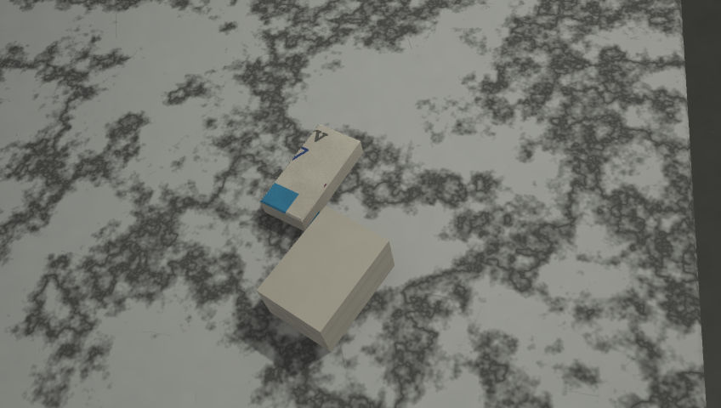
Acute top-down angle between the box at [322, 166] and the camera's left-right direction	58 deg
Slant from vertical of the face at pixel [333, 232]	90 deg
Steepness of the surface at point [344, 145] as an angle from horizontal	0 deg
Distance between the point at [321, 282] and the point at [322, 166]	7cm
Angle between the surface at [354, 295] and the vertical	0 deg
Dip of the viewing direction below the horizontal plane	57 deg
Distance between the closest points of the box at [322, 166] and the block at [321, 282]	1cm
